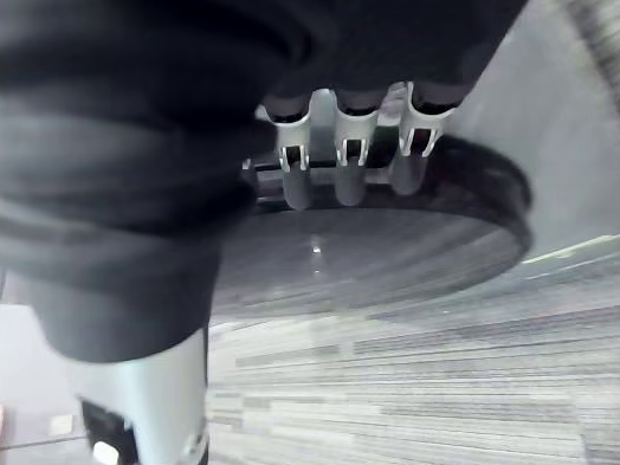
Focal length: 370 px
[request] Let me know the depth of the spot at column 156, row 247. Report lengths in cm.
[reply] roughly 6.1 centimeters
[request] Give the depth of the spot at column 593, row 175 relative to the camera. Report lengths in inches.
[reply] roughly 13.2 inches
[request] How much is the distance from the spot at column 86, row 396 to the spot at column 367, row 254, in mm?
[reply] roughly 242 millimeters
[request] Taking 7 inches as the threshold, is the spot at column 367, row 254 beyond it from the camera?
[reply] yes
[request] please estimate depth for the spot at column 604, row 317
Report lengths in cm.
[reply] roughly 43.7 centimeters
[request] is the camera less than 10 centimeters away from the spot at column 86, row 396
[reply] yes
